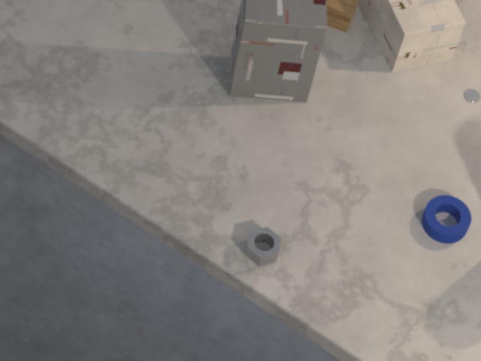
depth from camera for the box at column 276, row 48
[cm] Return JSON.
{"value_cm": 193}

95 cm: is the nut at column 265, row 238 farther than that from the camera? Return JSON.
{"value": true}

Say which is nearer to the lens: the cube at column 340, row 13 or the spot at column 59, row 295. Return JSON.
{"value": "cube at column 340, row 13"}

